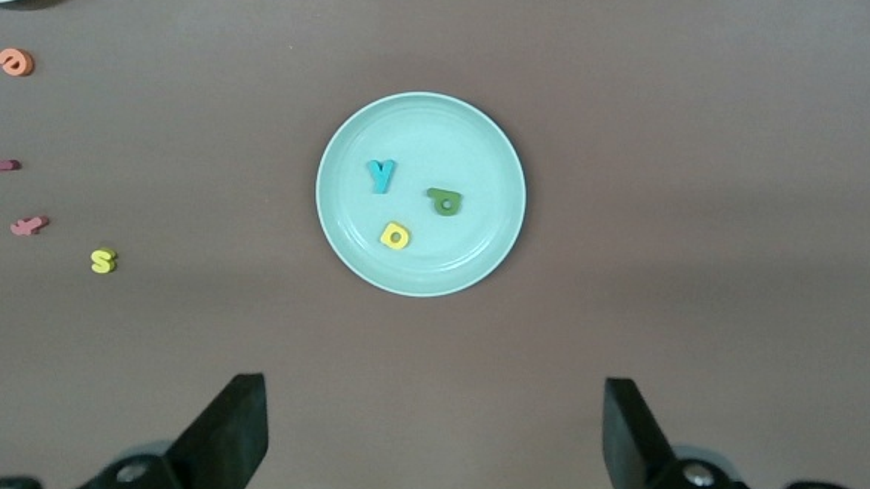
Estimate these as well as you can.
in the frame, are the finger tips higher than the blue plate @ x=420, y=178 No.
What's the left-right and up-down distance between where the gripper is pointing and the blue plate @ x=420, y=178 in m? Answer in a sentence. In its own frame, the gripper should go toward the blue plate by 0.042m to the left and 0.017m up.
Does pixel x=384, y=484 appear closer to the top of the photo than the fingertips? No.
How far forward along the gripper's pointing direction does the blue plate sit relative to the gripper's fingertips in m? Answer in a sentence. Depth-wise, along the approach, the blue plate lies in front of the fingers by 0.402m.
